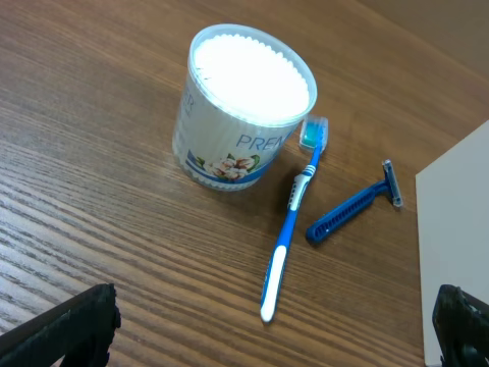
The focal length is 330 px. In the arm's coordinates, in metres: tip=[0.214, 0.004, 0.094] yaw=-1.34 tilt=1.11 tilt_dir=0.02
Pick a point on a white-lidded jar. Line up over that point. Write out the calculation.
White-lidded jar: at (232, 130)
Spot straight below the gripper: (196, 352)
Gap right in the image ≈ -0.008 m, ignoring height (the point only appears right of the landing spot because of the viewpoint)
Gap up in the image ≈ 0.105 m
Image right, in the arm's axes = (cos(yaw), sin(yaw)) = (cos(-1.34), sin(-1.34)) = (0.229, -0.973)
Image up, in the arm's axes = (-sin(yaw), cos(yaw)) = (0.973, 0.229)
Move = gap right · image right + gap up · image up = -0.008 · (0.229, -0.973) + 0.105 · (0.973, 0.229) = (0.100, 0.032) m
Target = tip + move = (0.214, 0.004) + (0.100, 0.032) = (0.314, 0.036) m
Distance to move = √(0.100² + 0.032²) = 0.105 m
Lined up before moving (within 0.02 m)? 0.105 ≥ 0.02, so no
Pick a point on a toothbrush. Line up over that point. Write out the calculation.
Toothbrush: at (314, 126)
Spot straight below the gripper: (196, 352)
Gap right in the image ≈ 0.079 m
Gap up in the image ≈ 0.192 m
Image right, in the arm's axes = (cos(yaw), sin(yaw)) = (cos(-1.34), sin(-1.34)) = (0.229, -0.973)
Image up, in the arm's axes = (-sin(yaw), cos(yaw)) = (0.973, 0.229)
Move = gap right · image right + gap up · image up = 0.079 · (0.229, -0.973) + 0.192 · (0.973, 0.229) = (0.205, -0.033) m
Target = tip + move = (0.214, 0.004) + (0.205, -0.033) = (0.419, -0.029) m
Distance to move = √(0.205² + (-0.033)²) = 0.208 m
Lined up before moving (within 0.02 m)? 0.208 ≥ 0.02, so no
